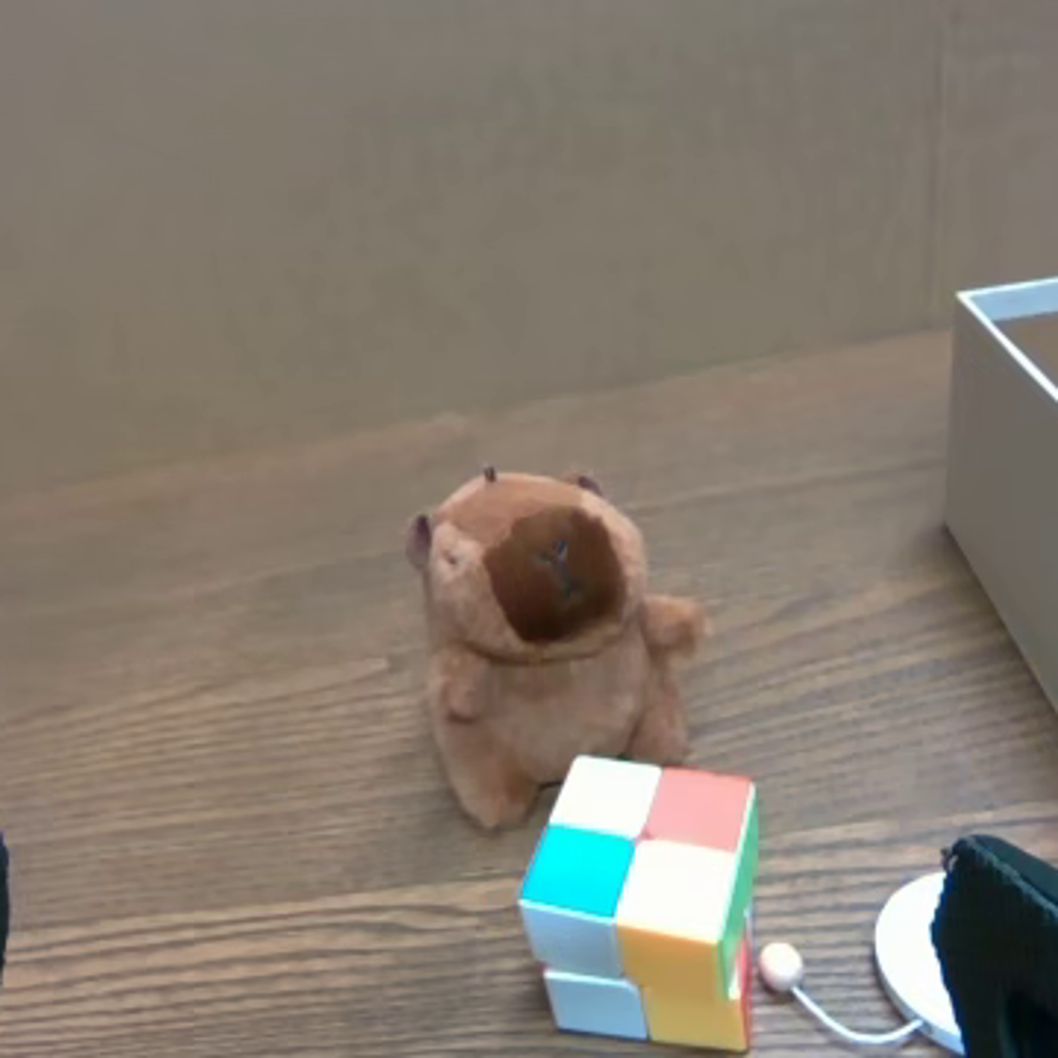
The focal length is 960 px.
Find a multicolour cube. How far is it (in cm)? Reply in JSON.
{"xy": [642, 871], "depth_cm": 23.0}
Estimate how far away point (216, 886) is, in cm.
31.9
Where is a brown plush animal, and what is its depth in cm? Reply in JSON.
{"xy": [556, 645], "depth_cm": 27.8}
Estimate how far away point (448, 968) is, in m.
0.28
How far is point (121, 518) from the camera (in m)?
0.58
